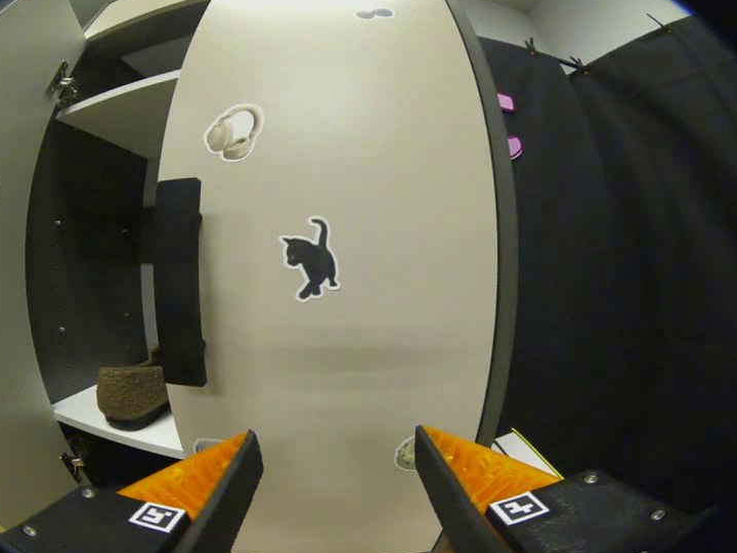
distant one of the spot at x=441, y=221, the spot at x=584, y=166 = spot at x=584, y=166
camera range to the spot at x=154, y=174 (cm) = 52
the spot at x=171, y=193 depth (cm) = 15
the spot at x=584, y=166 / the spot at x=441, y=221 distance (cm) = 80
